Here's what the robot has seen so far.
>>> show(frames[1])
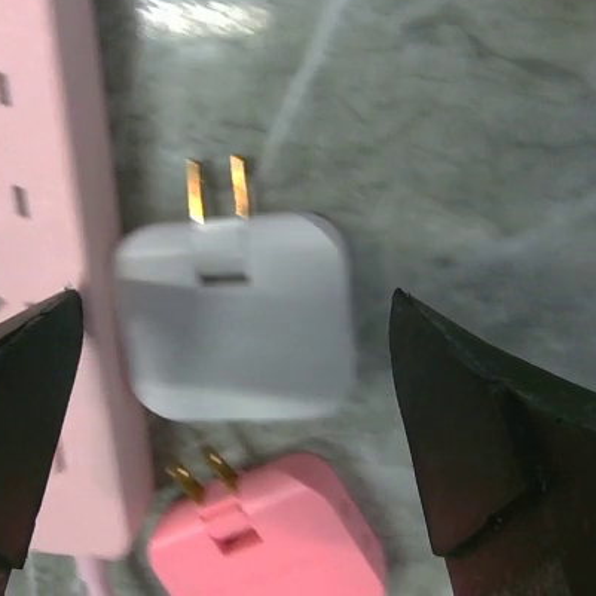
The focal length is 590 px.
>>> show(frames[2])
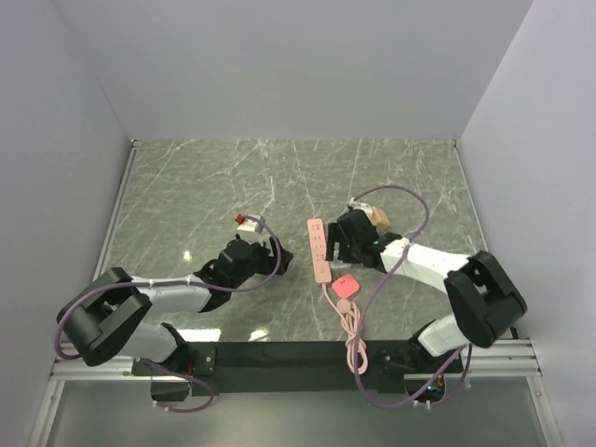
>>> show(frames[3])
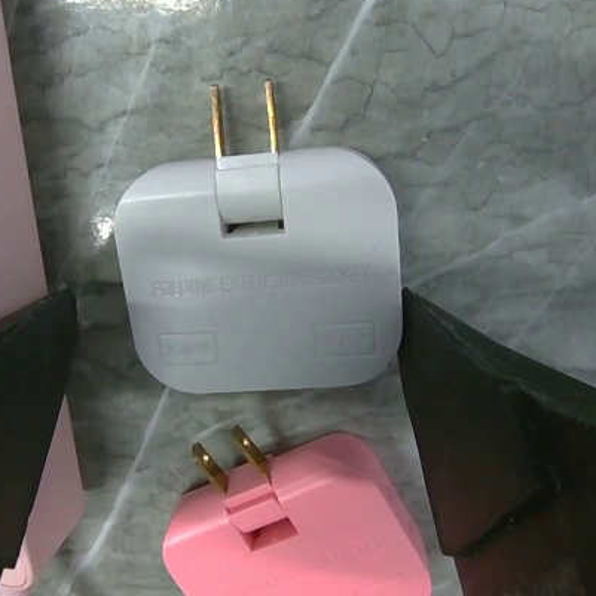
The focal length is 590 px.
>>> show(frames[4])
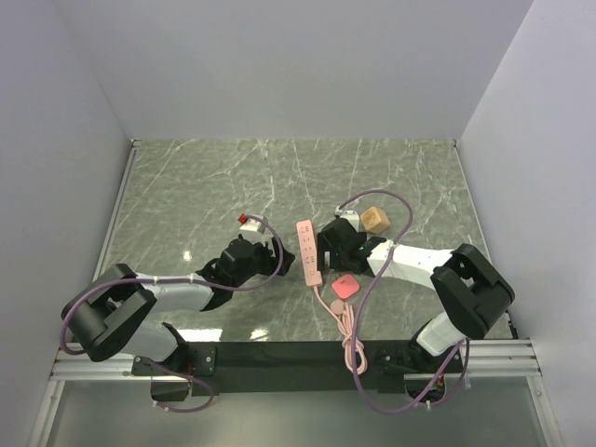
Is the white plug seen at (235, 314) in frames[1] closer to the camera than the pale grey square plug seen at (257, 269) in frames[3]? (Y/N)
N
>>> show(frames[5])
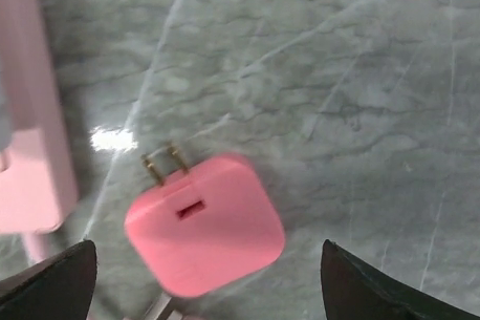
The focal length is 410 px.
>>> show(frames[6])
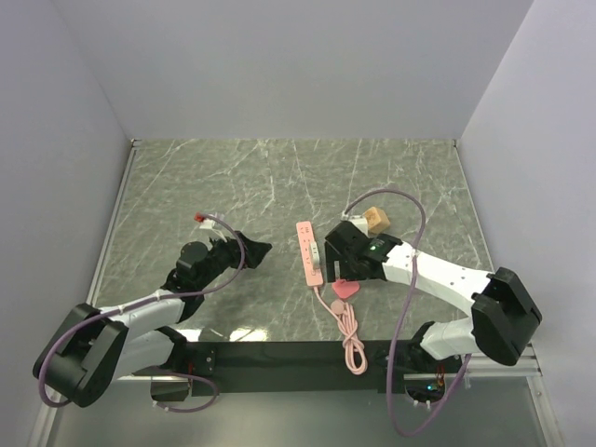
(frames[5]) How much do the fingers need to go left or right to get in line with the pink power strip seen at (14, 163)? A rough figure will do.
0.08 meters to the left
